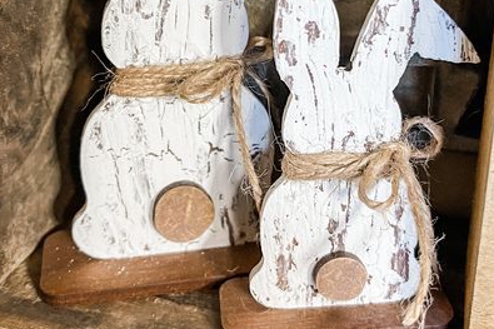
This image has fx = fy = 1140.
From the lens, the wooden bunny figurine @ [164, 34] is about 39.4 cm away.
